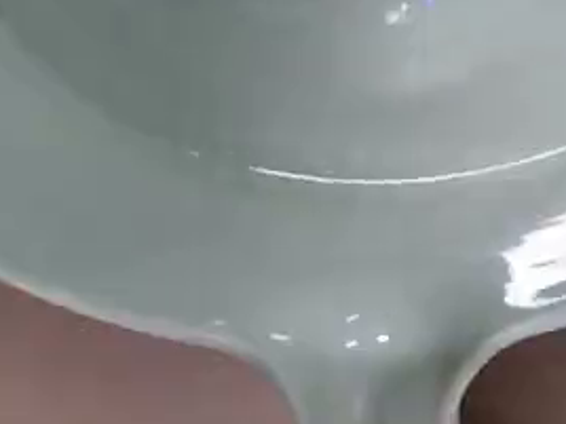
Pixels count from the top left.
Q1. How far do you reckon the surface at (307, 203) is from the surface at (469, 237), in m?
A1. 0.040 m

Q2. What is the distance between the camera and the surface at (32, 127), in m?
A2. 0.195 m

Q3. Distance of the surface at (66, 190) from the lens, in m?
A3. 0.186 m

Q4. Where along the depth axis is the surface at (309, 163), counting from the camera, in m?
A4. 0.200 m

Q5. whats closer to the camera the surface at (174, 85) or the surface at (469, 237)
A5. The surface at (469, 237)

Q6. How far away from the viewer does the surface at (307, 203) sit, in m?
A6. 0.193 m

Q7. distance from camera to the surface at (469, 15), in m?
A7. 0.191 m

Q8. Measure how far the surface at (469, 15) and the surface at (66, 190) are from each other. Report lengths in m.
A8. 0.097 m

